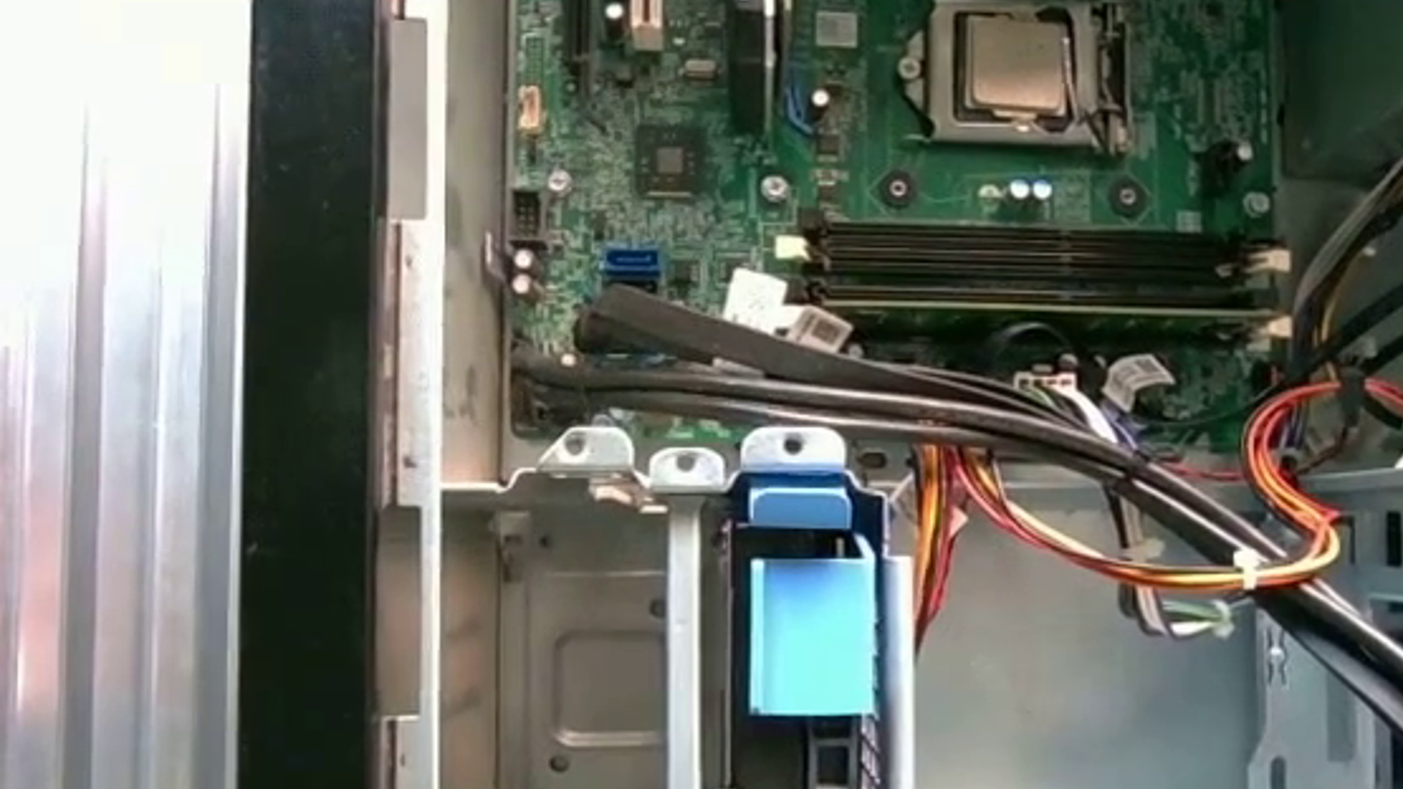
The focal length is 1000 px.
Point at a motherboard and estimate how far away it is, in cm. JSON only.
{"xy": [969, 110], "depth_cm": 31.2}
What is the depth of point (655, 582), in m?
0.317
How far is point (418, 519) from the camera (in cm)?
15.3
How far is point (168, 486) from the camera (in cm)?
31.0
